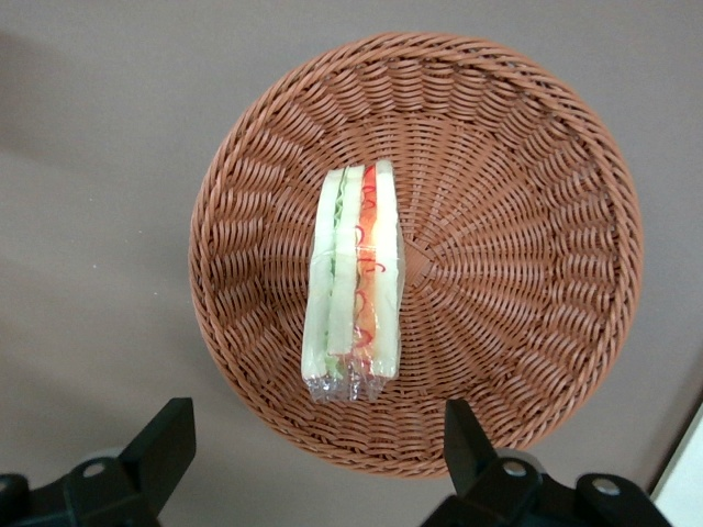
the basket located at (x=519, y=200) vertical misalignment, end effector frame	7.7 cm up
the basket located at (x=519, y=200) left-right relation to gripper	right
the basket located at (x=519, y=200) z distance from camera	30.4 cm
